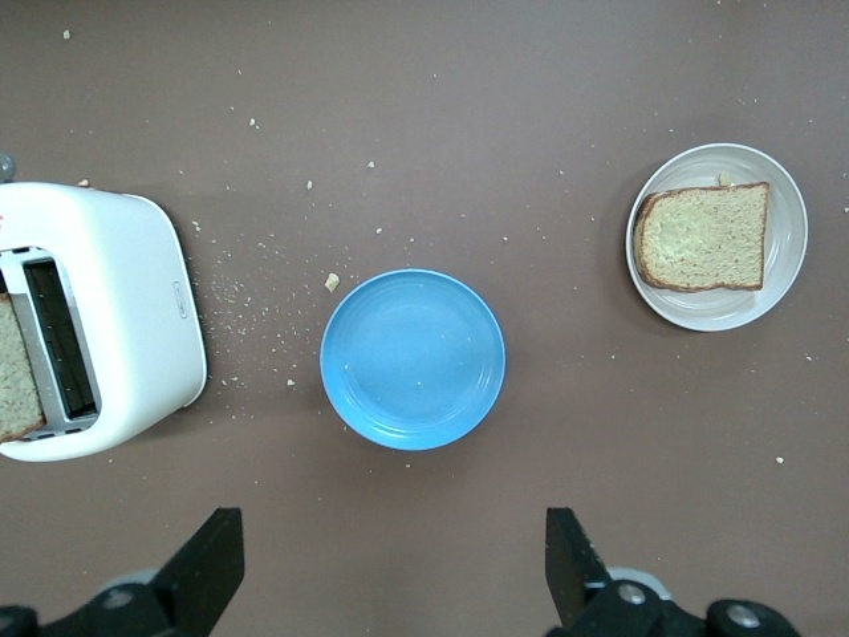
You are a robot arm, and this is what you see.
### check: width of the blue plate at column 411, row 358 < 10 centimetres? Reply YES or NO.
NO

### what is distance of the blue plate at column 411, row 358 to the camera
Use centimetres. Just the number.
57.0

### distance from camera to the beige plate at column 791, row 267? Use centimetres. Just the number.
55.1

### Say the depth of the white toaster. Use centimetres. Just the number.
42.9

